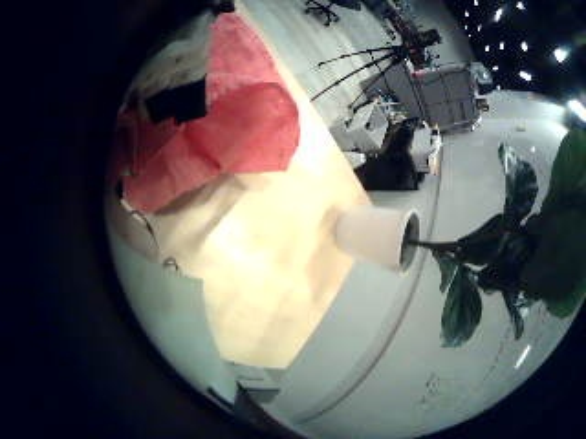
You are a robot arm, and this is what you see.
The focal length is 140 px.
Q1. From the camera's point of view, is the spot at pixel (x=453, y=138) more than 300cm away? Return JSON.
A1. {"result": false}

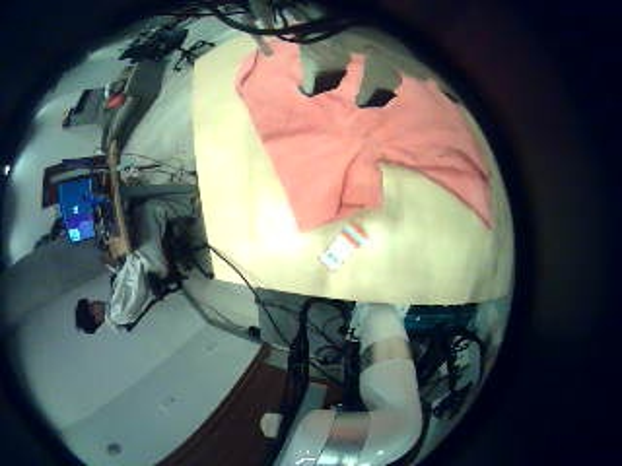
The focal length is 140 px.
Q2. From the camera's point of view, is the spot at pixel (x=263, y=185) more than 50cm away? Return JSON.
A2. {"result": false}

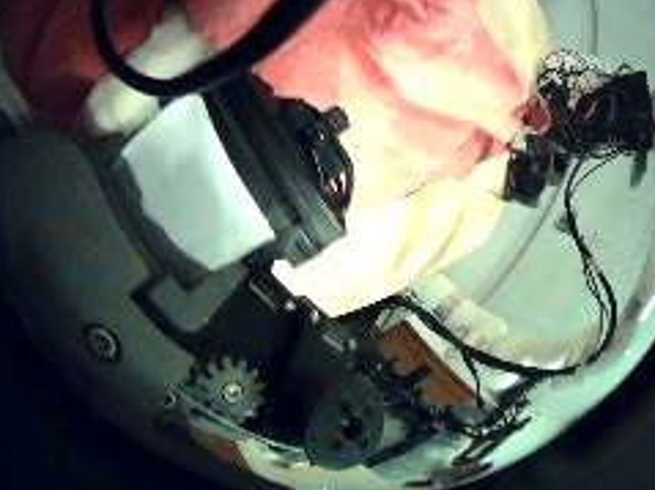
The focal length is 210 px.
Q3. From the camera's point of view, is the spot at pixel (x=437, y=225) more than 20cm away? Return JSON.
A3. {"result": true}

